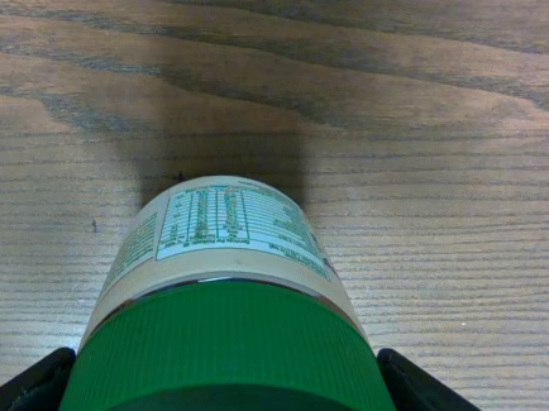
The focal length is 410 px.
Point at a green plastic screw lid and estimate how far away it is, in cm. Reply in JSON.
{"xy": [218, 334], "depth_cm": 7.0}
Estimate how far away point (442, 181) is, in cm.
15.4
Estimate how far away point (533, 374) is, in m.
0.17
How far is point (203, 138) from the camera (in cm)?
15.1
